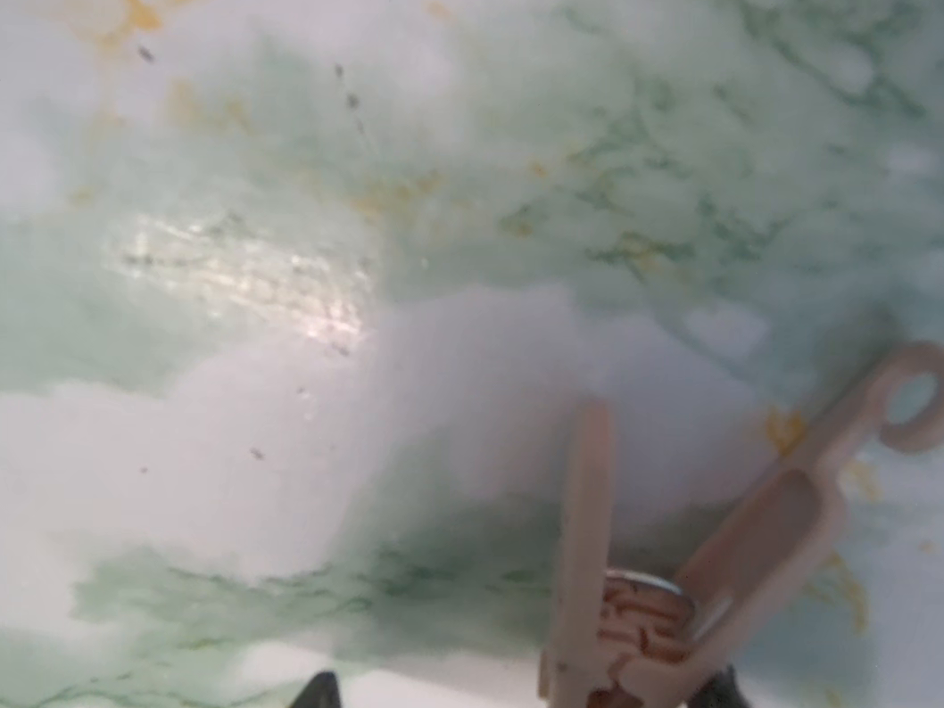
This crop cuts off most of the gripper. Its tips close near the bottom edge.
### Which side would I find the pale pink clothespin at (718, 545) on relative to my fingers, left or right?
I'd say right.

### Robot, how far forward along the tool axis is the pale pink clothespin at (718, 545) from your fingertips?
About 7 millimeters.

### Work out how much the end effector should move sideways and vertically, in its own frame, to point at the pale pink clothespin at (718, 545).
You'd move 33 millimeters right and 25 millimeters up.

